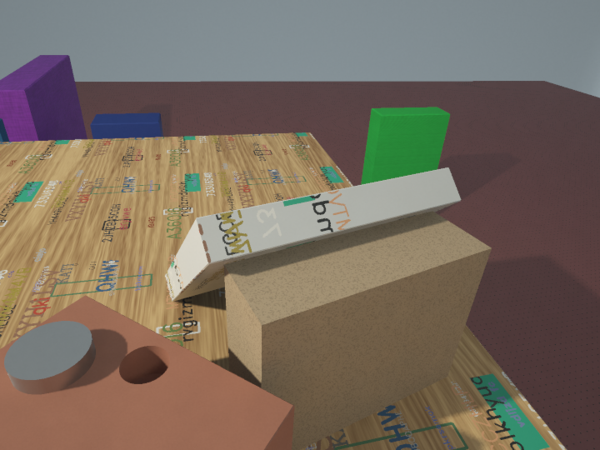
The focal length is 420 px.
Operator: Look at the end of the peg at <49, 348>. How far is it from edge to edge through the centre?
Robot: 3.4 cm
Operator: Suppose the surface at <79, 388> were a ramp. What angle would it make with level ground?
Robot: 0°
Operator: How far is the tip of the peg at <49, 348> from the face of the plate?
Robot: 0.9 cm
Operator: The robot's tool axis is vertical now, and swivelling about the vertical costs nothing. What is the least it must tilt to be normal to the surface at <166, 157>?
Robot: 0°
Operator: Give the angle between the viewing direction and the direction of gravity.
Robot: 59°
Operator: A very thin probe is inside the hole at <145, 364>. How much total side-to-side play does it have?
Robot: 2.2 cm
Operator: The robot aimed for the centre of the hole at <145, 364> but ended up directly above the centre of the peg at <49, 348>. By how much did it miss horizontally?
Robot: 4.0 cm
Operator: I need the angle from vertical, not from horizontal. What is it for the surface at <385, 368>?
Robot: 0°
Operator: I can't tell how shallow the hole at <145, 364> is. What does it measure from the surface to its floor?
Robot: 2.0 cm
